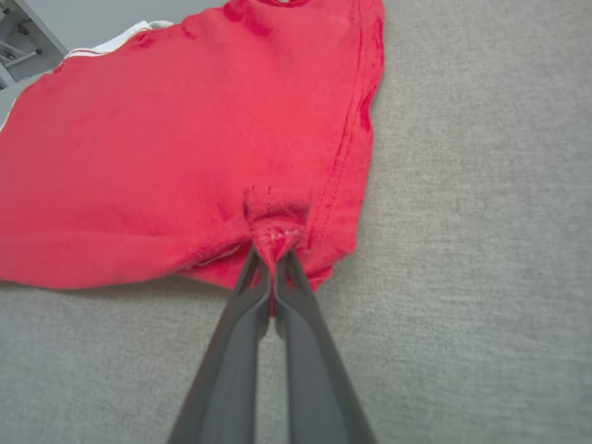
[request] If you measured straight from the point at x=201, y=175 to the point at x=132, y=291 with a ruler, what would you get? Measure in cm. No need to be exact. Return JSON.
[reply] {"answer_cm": 8}
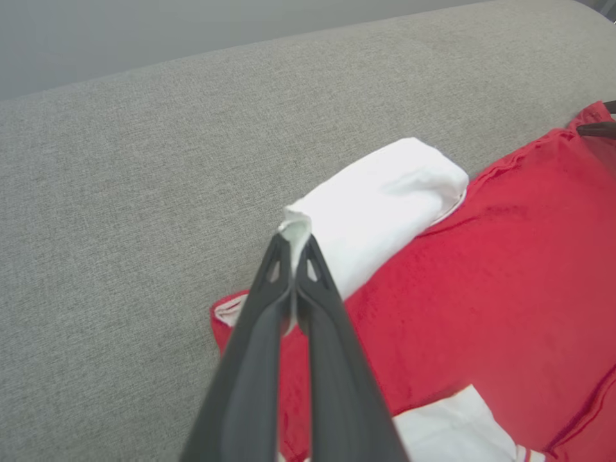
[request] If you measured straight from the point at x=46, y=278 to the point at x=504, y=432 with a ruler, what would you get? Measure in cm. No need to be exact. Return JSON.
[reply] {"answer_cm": 29}
